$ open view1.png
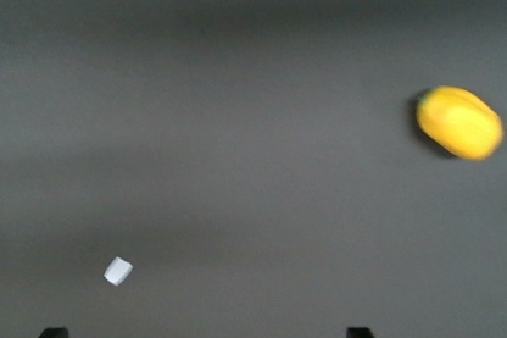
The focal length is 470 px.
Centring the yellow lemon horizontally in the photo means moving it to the left.
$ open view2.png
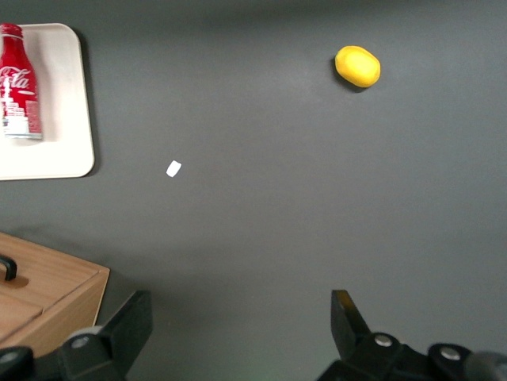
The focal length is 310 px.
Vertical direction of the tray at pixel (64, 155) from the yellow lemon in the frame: down
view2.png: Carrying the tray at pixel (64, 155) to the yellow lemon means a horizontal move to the right in the frame.
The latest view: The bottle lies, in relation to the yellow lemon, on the left side of it in the image.
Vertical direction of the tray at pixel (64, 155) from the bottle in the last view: down
